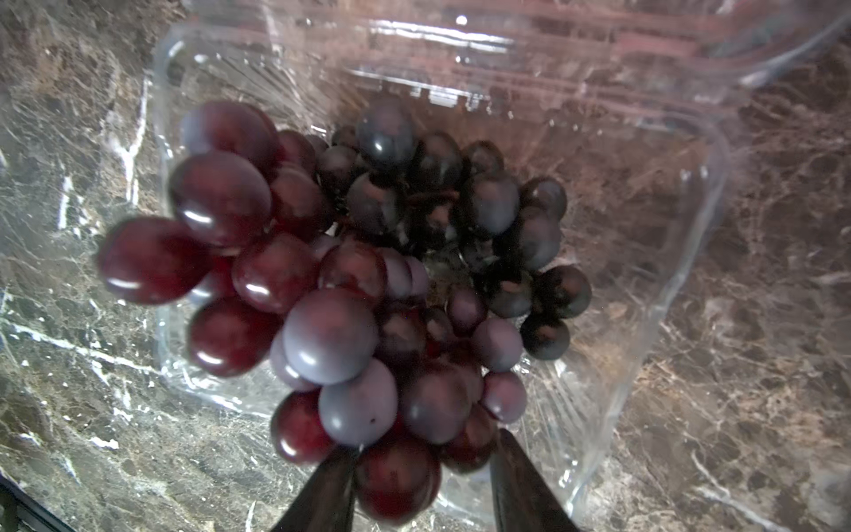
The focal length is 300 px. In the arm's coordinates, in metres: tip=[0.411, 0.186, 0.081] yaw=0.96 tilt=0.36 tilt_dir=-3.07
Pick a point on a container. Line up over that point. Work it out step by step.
Container: at (604, 89)
Spot straight below the gripper: (422, 444)
Error right in the image ≈ 0.059 m
Error up in the image ≈ 0.113 m
Image right, in the arm's axes = (cos(yaw), sin(yaw)) = (cos(0.96), sin(0.96)) = (0.574, 0.819)
Image up, in the arm's axes = (-sin(yaw), cos(yaw)) = (-0.819, 0.574)
Move = error right · image right + error up · image up = 0.059 · (0.574, 0.819) + 0.113 · (-0.819, 0.574) = (-0.059, 0.113) m
New position = tip + move = (0.411, 0.186) + (-0.059, 0.113) = (0.352, 0.299) m
Length of the move = √((-0.059)² + 0.113²) = 0.127 m
Lined up before the move (within 0.02 m)? 0.127 ≥ 0.02, so no
